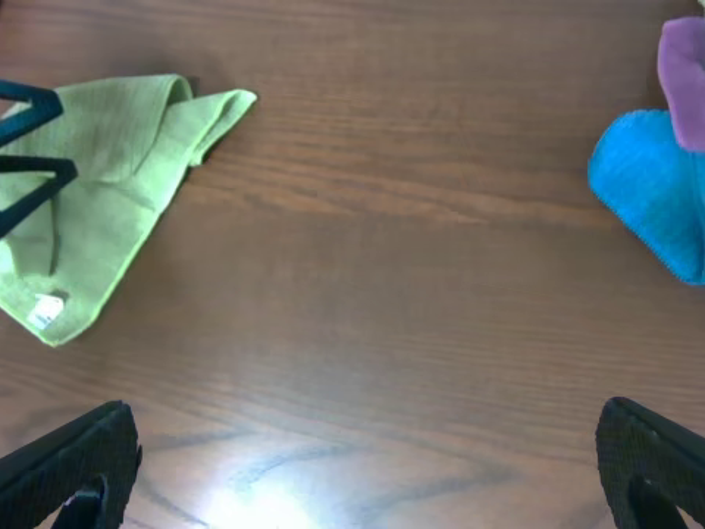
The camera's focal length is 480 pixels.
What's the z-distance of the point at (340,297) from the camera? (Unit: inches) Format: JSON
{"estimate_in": 15.0}
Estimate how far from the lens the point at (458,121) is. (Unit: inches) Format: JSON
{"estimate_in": 15.7}
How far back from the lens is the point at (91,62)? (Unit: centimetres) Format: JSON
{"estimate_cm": 49.4}
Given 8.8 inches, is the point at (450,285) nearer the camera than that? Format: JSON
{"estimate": false}
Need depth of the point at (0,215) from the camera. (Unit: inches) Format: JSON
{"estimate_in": 13.4}
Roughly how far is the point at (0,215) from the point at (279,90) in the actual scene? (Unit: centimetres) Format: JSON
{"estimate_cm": 24.4}
